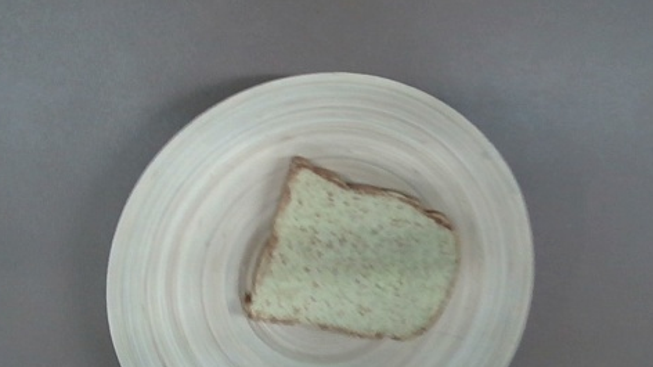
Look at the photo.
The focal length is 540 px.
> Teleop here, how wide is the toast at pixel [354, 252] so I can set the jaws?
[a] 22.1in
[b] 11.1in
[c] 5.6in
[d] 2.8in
[c]
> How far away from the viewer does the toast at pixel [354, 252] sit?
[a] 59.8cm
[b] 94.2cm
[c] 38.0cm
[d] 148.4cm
[c]
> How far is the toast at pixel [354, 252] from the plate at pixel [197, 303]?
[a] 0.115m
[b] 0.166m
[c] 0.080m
[a]
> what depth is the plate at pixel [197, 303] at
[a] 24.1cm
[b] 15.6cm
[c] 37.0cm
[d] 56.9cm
[c]
